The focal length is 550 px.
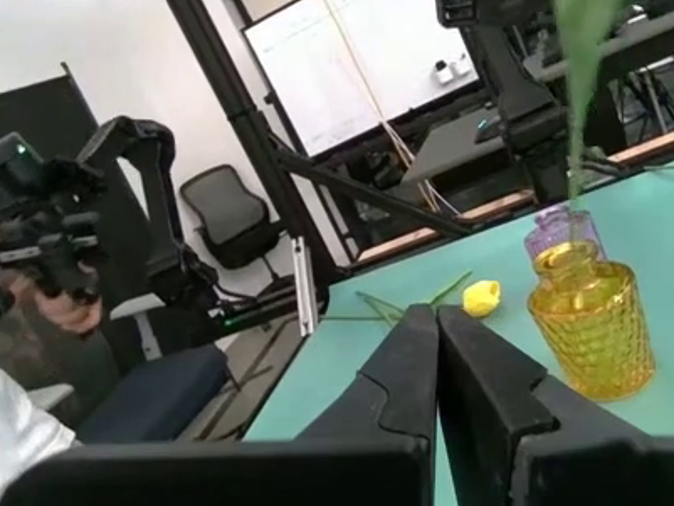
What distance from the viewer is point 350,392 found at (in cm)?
7.1

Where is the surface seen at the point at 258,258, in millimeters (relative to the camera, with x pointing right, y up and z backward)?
(-652, -38, -4706)

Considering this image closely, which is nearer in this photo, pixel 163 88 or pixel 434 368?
pixel 434 368

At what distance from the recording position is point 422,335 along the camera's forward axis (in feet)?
0.290

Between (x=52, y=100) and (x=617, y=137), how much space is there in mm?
2870

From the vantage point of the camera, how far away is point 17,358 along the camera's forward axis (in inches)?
80.07

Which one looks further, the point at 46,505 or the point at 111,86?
the point at 111,86

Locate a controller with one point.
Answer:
[27, 251]

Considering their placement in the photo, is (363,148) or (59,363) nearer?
(59,363)

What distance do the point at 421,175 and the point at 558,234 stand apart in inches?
27.83

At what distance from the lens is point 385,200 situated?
793mm

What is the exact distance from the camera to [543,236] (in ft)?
1.615

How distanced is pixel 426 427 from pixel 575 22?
290mm

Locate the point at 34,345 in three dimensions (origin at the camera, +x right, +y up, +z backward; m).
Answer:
(-1.086, -0.332, -2.091)

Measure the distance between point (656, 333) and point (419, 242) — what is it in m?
0.497

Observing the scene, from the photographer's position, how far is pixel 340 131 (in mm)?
4190

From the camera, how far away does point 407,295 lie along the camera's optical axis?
2.315ft

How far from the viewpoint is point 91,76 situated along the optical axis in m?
3.308
